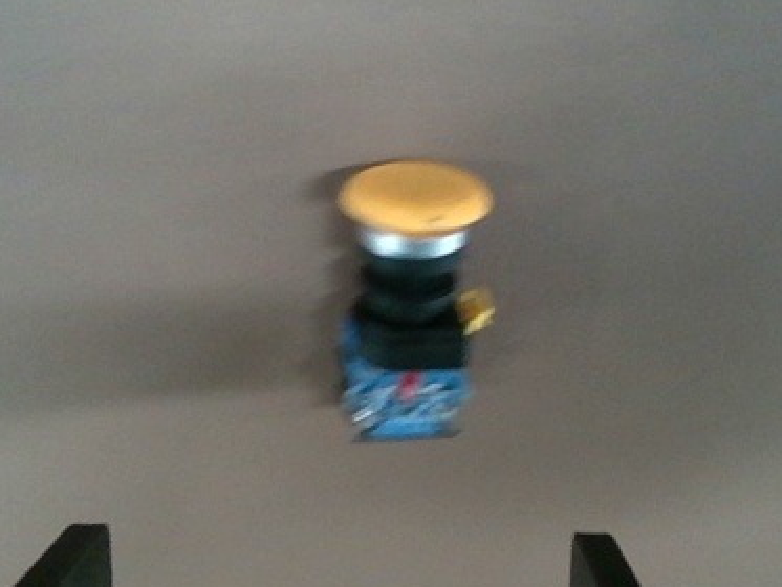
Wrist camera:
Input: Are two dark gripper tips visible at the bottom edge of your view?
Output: Yes, two are visible.
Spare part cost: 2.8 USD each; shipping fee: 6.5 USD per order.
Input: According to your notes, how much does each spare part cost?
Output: Each spare part costs 2.8 USD.
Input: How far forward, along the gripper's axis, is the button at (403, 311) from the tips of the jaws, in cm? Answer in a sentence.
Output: The forward offset of the button at (403, 311) from the gripper's fingertips along the tool axis is 6.8 cm.
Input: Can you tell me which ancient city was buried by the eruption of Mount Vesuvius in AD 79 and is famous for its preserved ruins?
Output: Pompeii
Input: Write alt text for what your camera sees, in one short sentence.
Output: A push button with a yellow-orange mushroom cap and a blue base lies on a plain greyish surface.
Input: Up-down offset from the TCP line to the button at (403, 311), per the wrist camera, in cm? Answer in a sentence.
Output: In the gripper frame, the button at (403, 311)'s up/down displacement from the approach line is 4.6 cm up.
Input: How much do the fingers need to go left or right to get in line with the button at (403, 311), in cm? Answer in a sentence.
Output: Centering the tool tip on the button at (403, 311) calls for a sideways translation of 1.3 cm right.
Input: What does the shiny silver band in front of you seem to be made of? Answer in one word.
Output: Metal
